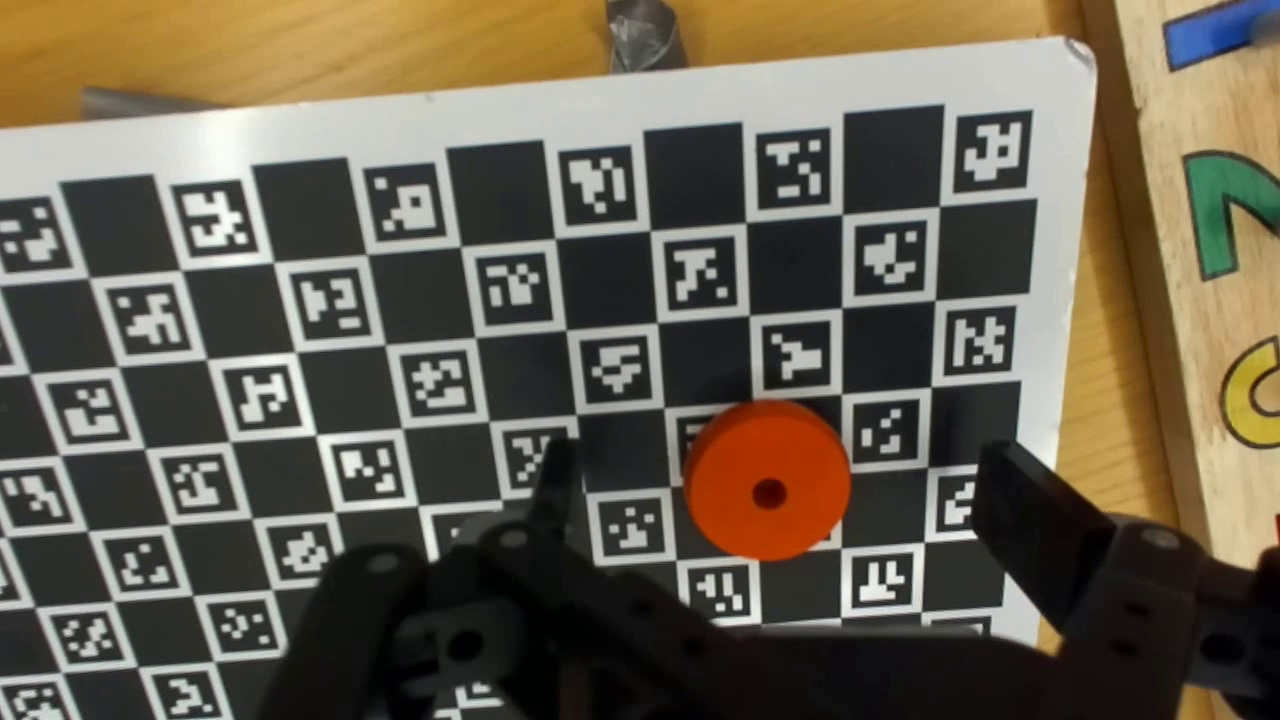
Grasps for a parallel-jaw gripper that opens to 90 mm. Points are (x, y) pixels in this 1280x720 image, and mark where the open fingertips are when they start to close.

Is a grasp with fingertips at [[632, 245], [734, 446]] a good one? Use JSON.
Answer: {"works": false, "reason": "finger_hits_object"}

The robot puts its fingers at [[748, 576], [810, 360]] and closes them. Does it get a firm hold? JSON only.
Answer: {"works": true}

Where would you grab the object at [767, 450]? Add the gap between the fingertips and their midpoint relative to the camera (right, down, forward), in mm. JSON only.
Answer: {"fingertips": [[642, 510], [889, 431]], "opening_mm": 59, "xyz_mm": [28, 25, 169]}

